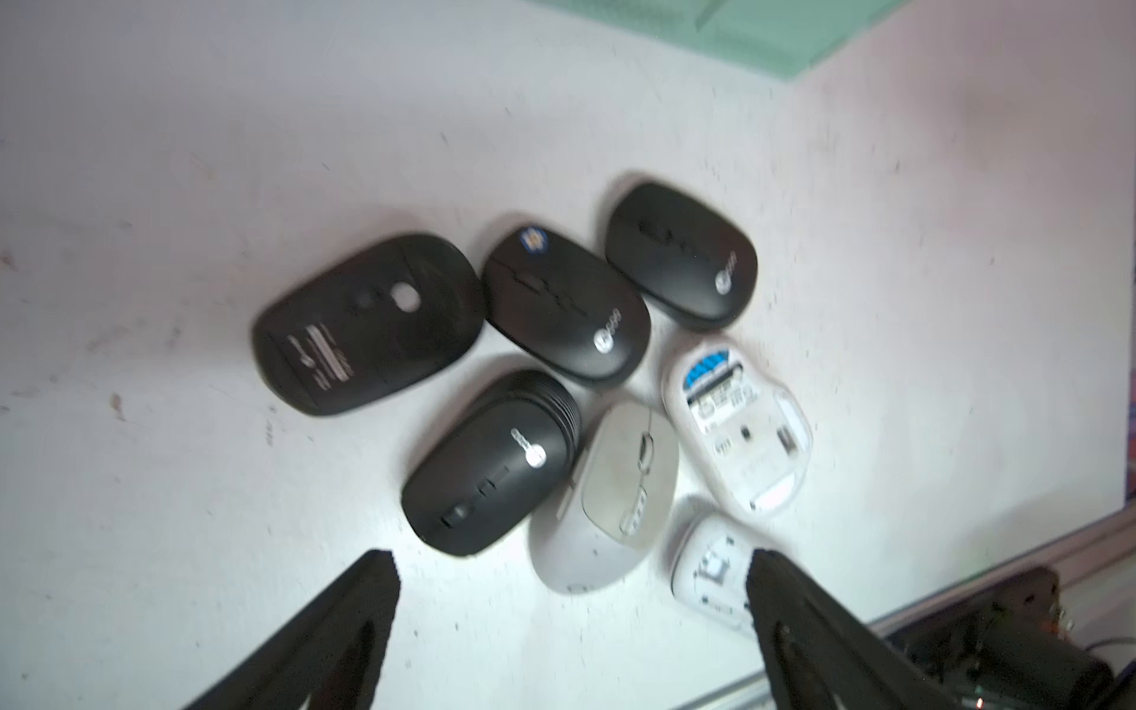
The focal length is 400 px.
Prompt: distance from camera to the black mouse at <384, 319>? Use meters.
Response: 0.168

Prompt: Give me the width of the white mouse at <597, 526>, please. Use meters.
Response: 0.056

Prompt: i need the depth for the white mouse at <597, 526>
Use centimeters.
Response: 19.6

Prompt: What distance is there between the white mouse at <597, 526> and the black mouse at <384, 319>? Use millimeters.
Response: 134

